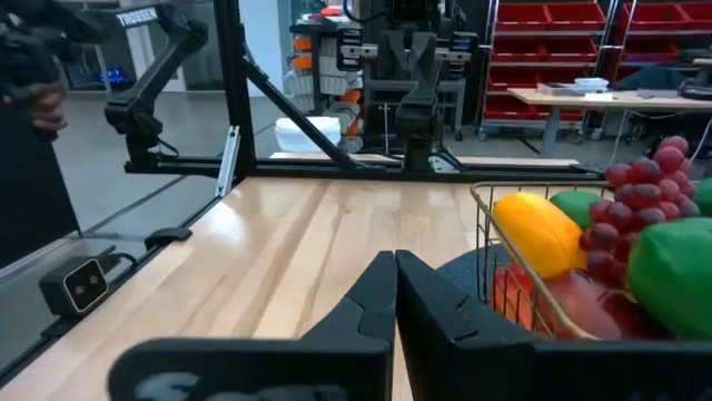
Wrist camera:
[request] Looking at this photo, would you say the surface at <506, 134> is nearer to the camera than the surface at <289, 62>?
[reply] No
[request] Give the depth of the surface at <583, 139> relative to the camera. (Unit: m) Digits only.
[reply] 4.1
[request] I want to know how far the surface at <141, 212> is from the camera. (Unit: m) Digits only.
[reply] 2.6
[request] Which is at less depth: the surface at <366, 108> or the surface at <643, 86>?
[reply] surface at <643, 86>
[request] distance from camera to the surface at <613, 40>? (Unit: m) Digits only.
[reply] 3.8
